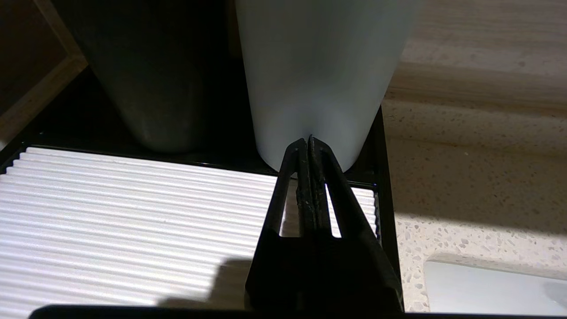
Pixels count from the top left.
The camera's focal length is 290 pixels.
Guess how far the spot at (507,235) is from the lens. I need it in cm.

20.8

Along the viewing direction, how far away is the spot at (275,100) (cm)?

12.0

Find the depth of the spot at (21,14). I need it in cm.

21.9

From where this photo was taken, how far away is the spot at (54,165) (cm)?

15.6

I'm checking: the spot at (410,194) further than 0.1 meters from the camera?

Yes

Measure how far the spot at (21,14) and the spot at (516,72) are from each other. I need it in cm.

37.3

